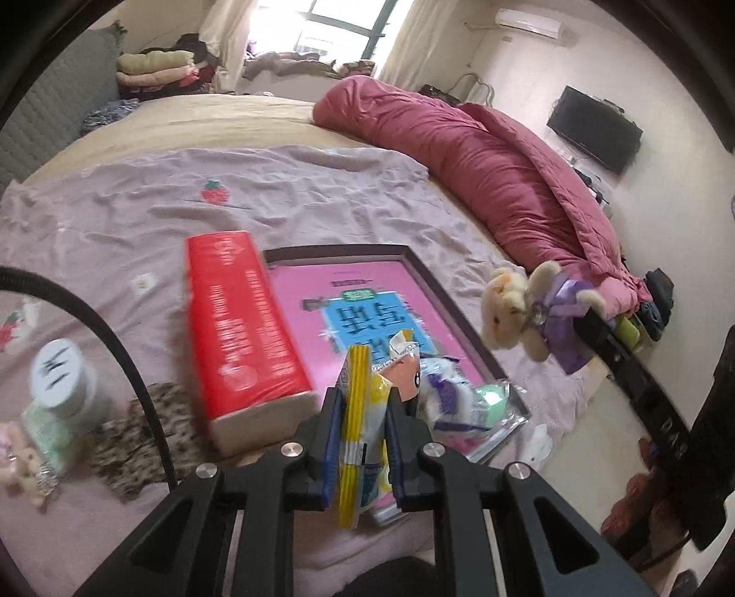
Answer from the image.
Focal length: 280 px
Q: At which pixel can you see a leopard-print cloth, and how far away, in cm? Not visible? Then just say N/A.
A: column 138, row 441, 14.8 centimetres
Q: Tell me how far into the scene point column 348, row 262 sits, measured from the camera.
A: 38.8 centimetres
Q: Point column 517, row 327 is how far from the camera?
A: 17.9 centimetres
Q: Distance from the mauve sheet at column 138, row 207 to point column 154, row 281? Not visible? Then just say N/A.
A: 19.1 centimetres
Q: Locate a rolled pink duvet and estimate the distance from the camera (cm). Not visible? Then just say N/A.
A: column 483, row 161, 65.4 centimetres
